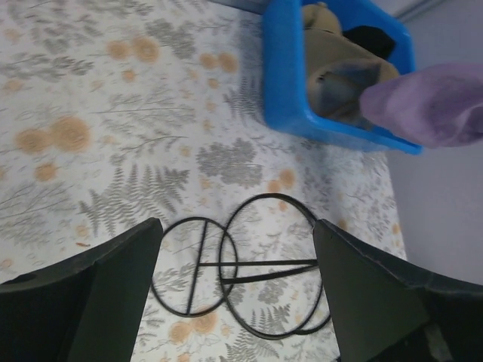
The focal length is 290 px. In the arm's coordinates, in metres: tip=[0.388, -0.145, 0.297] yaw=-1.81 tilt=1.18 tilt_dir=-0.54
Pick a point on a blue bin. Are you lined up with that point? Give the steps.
Blue bin: at (289, 115)
Spot straight below the gripper: (109, 235)
Offset right in the picture ≈ 0.237 m
Offset up in the picture ≈ 0.197 m
Picture right, in the arm's axes = (cos(yaw), sin(yaw)) = (cos(-1.81), sin(-1.81)) = (-0.237, -0.972)
Picture up, in the arm's axes = (-sin(yaw), cos(yaw)) = (0.972, -0.237)
Move = offset right × picture right + offset up × picture up = 0.237 × (-0.237, -0.972) + 0.197 × (0.972, -0.237) = (0.135, -0.277) m
New position = tip + move = (0.388, -0.145) + (0.135, -0.277) = (0.523, -0.422) m
Length of the move = √(0.135² + (-0.277)²) = 0.308 m
Lined up (within 0.02 m)? 0.308 ≥ 0.02, so no
